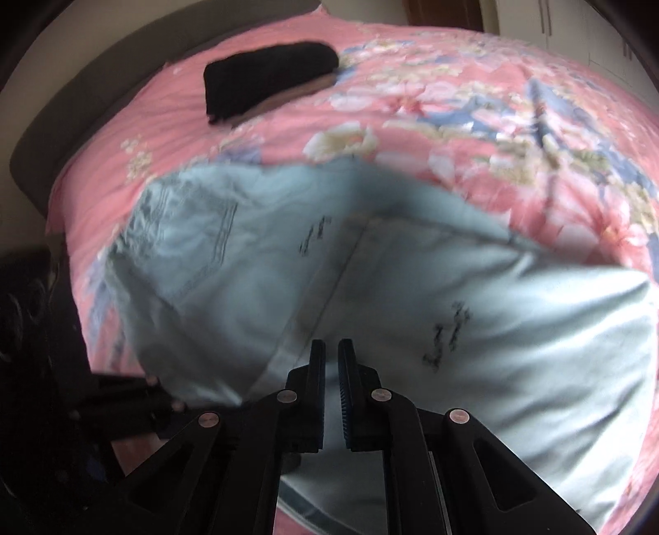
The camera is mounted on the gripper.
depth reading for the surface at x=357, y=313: 122 mm
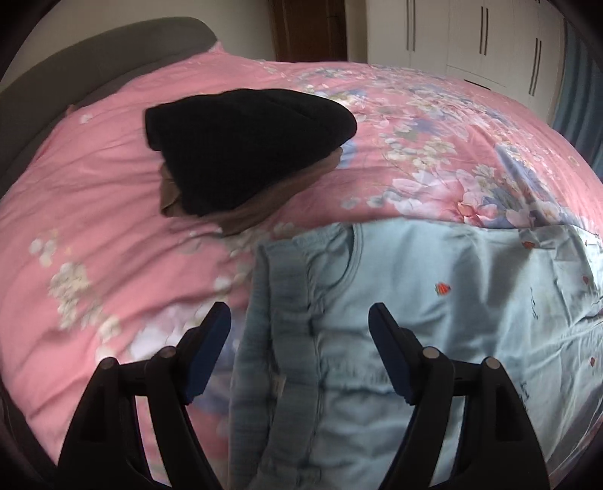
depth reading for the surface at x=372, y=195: 266 mm
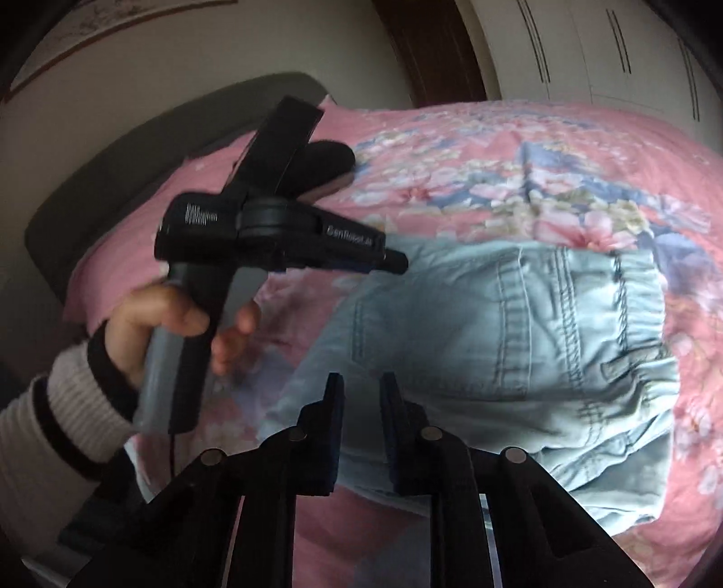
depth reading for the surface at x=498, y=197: 302 mm
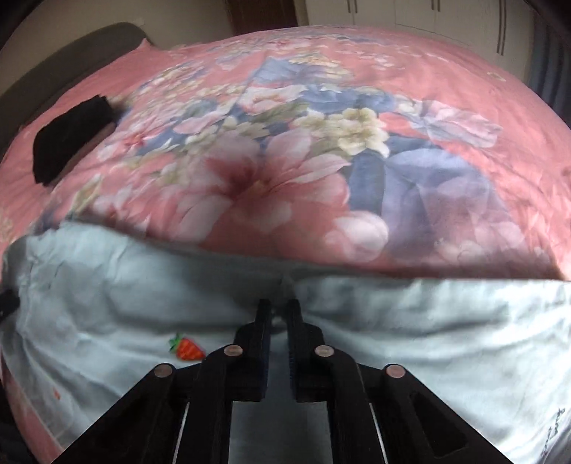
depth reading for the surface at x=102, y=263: 138 mm
